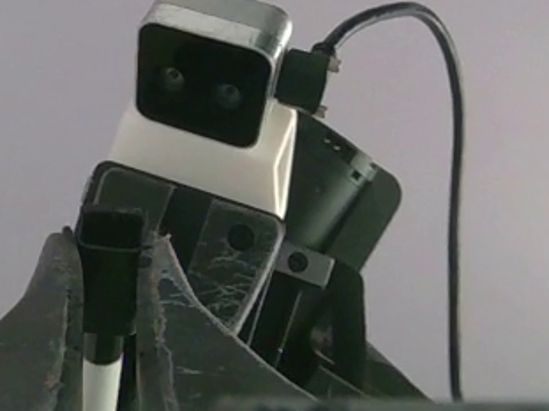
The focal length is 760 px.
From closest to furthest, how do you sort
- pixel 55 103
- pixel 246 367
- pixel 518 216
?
pixel 246 367 < pixel 55 103 < pixel 518 216

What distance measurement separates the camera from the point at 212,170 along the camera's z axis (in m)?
0.244

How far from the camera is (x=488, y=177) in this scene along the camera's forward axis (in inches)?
28.58

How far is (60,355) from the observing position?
0.287 ft

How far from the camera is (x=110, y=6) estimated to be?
0.694 m

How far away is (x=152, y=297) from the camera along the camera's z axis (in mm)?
109

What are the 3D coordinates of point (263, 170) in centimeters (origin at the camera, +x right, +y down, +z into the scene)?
(-0.5, -1.1, 24.4)

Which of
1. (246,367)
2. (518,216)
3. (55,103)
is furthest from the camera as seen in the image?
(518,216)

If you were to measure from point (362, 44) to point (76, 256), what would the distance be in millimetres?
626

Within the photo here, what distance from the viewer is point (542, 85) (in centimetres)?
73.6

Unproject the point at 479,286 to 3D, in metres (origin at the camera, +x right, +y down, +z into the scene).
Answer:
(0.174, 0.070, 0.720)

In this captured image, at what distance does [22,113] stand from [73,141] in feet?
0.183

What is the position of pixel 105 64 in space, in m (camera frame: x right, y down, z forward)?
(-0.160, -0.132, 0.691)

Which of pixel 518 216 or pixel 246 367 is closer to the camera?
pixel 246 367

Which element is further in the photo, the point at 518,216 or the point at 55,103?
the point at 518,216

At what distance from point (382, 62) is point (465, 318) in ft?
0.786

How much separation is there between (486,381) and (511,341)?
0.136 feet

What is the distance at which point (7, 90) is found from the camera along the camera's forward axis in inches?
26.67

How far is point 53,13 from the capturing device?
27.03 inches

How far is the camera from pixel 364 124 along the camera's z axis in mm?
716

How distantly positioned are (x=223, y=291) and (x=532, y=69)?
0.585 m

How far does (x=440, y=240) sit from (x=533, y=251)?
0.266 feet
